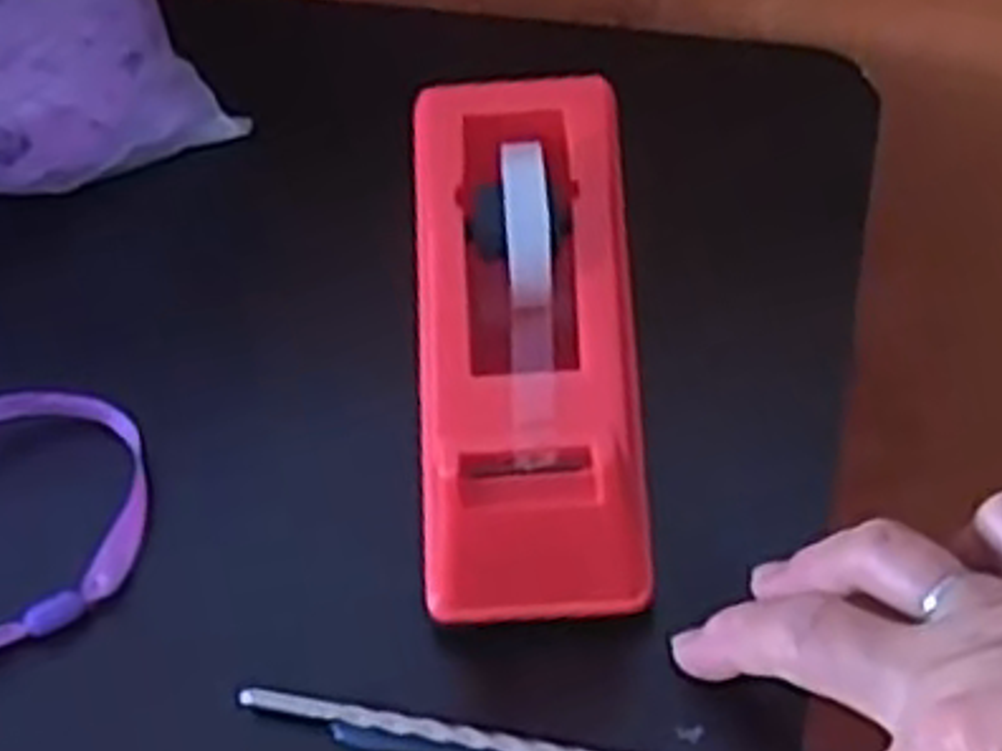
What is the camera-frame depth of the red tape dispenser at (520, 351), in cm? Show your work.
Opposite edges: (506, 81), (540, 618)
Real span across the line of sight: about 15.0 cm
Apparent span = sqrt((540 - 506)^2 + (618 - 81)^2) = 538 px
Focal length: about 1470 px
Depth = focal length * real span / apparent span = 1470 * 15.0 / 538 = 41.0 cm
